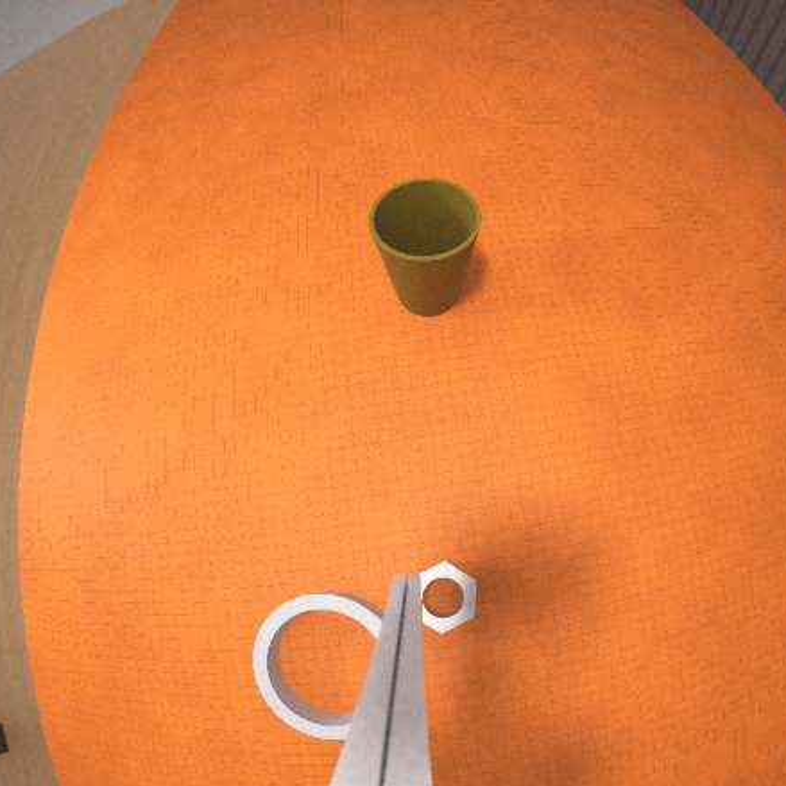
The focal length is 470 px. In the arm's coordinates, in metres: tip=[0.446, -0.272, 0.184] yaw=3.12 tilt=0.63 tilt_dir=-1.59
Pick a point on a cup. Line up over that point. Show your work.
Cup: pixel (427, 231)
Where the gripper would land if lowered straight down: (429, 569)
Error right in the image ≈ -0.004 m
Error up in the image ≈ 0.224 m
Image right, in the arm's axes = (cos(yaw), sin(yaw)) = (cos(3.12), sin(3.12)) = (-1.000, 0.022)
Image up, in the arm's axes = (-sin(yaw), cos(yaw)) = (-0.022, -1.000)
Move = error right × image right + error up × image up = -0.004 × (-1.000, 0.022) + 0.224 × (-0.022, -1.000) = (-0.001, -0.224) m
Target = tip + move = (0.446, -0.272) + (-0.001, -0.224) = (0.445, -0.496) m
Length of the move = √((-0.001)² + (-0.224)²) = 0.224 m
Lined up to begin with (within 0.02 m)? 0.224 ≥ 0.02, so no
